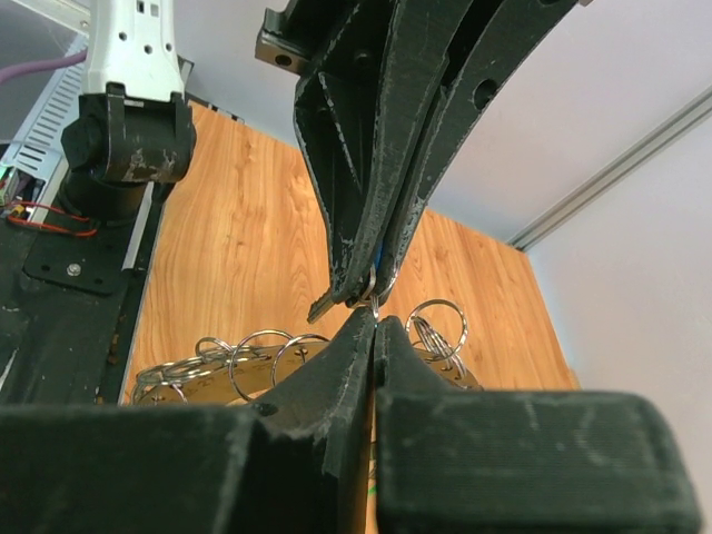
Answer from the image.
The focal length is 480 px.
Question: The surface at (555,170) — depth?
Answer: about 0.875 m

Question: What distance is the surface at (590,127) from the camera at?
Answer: about 0.799 m

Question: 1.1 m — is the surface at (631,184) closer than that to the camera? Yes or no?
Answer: yes

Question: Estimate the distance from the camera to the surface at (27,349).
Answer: about 0.385 m

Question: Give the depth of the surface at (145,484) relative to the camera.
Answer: about 0.032 m

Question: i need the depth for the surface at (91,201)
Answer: about 0.449 m

